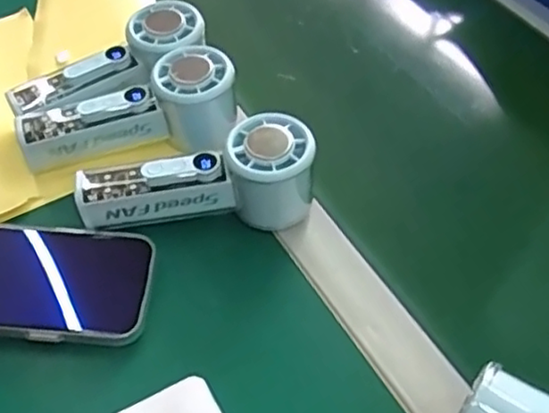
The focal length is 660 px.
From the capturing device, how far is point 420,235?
1.157 m

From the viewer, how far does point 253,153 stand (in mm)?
415

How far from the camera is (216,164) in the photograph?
1.396ft

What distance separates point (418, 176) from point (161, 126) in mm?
730

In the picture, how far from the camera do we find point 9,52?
1.795 feet

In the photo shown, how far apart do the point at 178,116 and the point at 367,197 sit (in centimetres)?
72.6

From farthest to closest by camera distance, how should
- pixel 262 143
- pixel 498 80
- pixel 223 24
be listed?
1. pixel 223 24
2. pixel 498 80
3. pixel 262 143

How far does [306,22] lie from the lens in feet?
3.476

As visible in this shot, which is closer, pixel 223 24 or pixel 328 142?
pixel 328 142

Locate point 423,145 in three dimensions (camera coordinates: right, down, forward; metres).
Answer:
(0.249, -0.102, 1.101)

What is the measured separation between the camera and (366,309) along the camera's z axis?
442 mm

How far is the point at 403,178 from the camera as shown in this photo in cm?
113.0

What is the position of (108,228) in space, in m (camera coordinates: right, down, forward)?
(-0.110, 0.014, 0.435)

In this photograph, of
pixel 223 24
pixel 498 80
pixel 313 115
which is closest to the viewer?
pixel 498 80

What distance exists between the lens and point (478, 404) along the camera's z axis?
326 millimetres

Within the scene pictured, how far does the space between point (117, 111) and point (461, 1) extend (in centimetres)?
63.3

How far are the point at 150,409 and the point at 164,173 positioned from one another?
0.146 metres

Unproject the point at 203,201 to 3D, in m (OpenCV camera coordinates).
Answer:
(-0.046, -0.003, 0.434)

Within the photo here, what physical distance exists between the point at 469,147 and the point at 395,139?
120 millimetres

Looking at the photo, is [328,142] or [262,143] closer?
[262,143]

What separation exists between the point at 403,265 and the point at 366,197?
0.142 m

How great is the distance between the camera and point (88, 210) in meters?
0.423

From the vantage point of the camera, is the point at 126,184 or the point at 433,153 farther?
the point at 433,153
